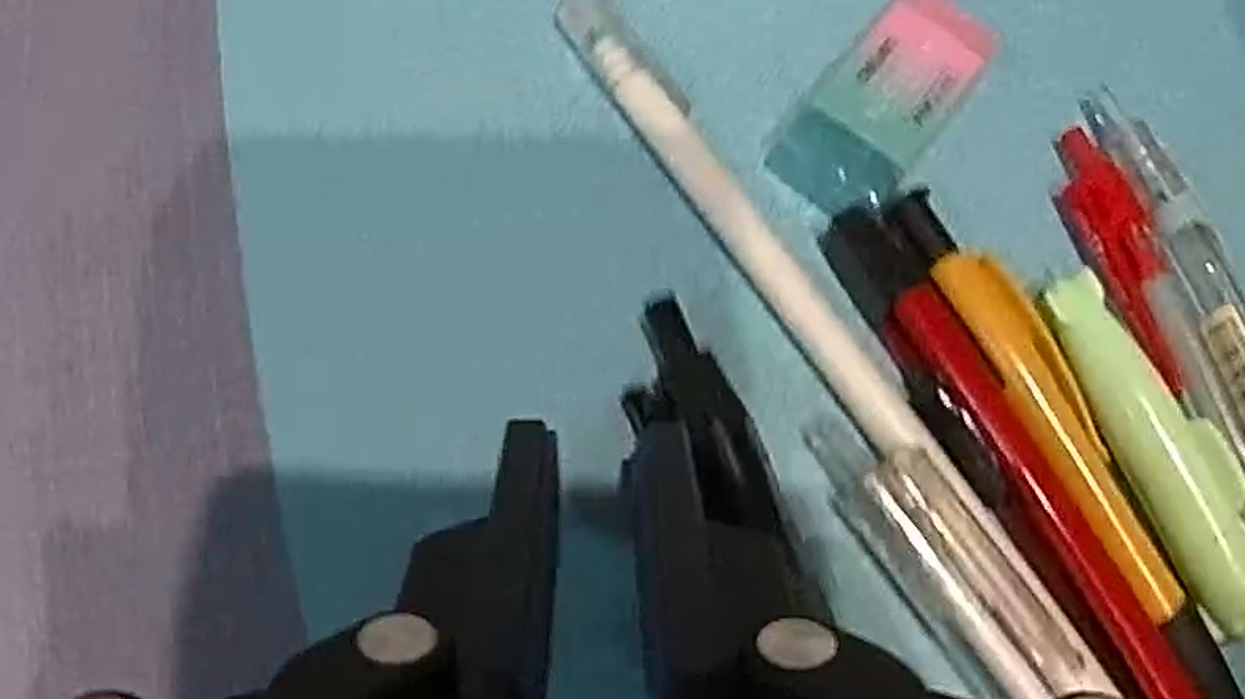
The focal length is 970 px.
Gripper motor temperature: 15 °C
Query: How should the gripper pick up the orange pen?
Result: Close the fingers gently across the middle of its barrel, taking care not to catch the pens beside it.
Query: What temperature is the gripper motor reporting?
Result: The gripper motor is reporting 15 °C.
Query: How far should the jaws open to grab the pink-green eraser near (889, 97)? (Unit: millimeters)
Result: 22mm
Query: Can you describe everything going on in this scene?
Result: A black two-fingered gripper reaches over a light blue surface, with a purplish-grey area along the left side. On the right lies a loose group of pens and similar writing tools in white, clear, black, red, orange, light green and other looks. A pink and green eraser in a clear wrapper rests near the top of the group.
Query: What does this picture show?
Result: It shows a black gripper above a blue surface scattered with colourful pens and an eraser.
